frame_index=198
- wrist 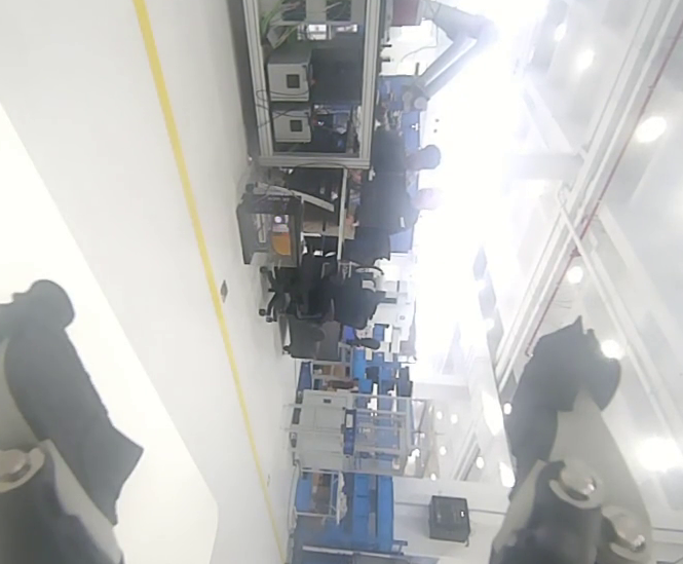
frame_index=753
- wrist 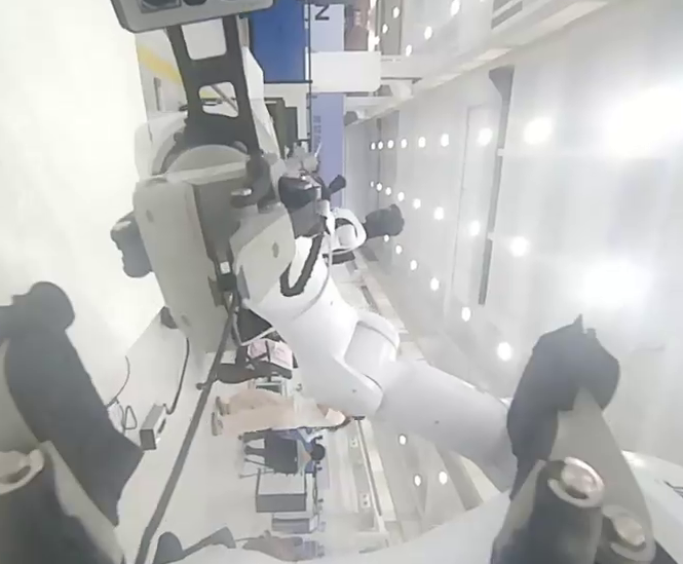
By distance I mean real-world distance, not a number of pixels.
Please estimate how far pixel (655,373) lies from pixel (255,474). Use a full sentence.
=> The 3D distance between pixel (655,373) and pixel (255,474) comes to 11.1 ft.
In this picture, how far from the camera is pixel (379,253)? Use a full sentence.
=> Pixel (379,253) is at a depth of 25.2 ft.
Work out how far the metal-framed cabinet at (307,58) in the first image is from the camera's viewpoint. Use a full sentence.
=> Relative to the camera, the metal-framed cabinet at (307,58) in the first image sits at a depth of 9.8 ft.
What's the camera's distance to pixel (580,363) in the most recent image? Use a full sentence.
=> Along the camera's viewing axis, pixel (580,363) in the most recent image is 0.4 ft out.
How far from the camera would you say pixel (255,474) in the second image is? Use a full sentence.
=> The distance from the camera to pixel (255,474) in the second image comes out to 13.5 ft.
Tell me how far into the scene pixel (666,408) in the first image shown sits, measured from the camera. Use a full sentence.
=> Pixel (666,408) in the first image shown appears at a camera distance of 15.5 ft.
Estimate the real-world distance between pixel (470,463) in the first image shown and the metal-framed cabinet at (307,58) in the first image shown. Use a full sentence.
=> The distance separating pixel (470,463) in the first image shown and the metal-framed cabinet at (307,58) in the first image shown is roughly 18.6 ft.
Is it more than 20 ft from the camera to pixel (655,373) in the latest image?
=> No.
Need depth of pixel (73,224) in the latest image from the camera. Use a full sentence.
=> The picture puts pixel (73,224) in the latest image at a depth of 1.4 ft.
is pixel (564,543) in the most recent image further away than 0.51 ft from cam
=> No.
